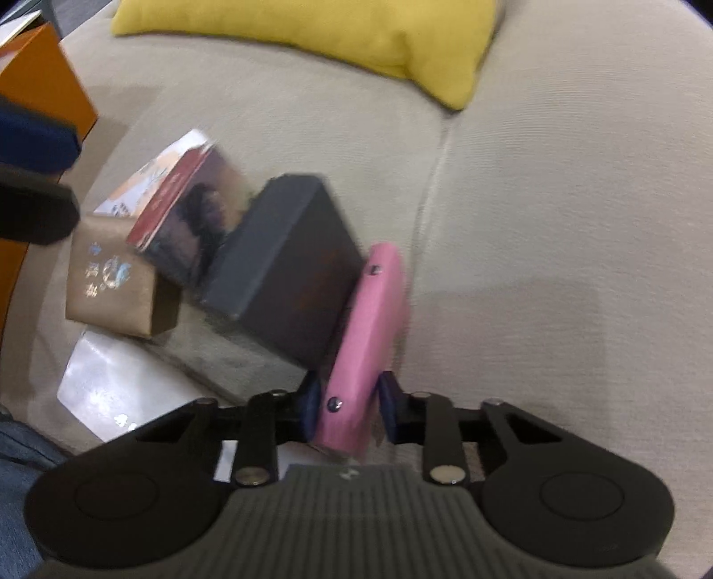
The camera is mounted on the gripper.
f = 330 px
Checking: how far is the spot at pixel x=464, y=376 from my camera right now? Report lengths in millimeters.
That's 165 millimeters.
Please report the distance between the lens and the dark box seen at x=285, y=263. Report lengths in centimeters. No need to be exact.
Its depth is about 13 centimeters.
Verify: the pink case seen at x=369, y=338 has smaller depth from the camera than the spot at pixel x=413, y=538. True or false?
false
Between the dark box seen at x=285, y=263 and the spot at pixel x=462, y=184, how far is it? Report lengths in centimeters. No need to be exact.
My estimate is 16 centimeters.
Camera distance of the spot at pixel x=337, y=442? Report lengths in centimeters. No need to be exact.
11 centimeters or so.
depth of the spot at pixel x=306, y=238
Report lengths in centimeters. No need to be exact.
The depth is 14 centimeters.
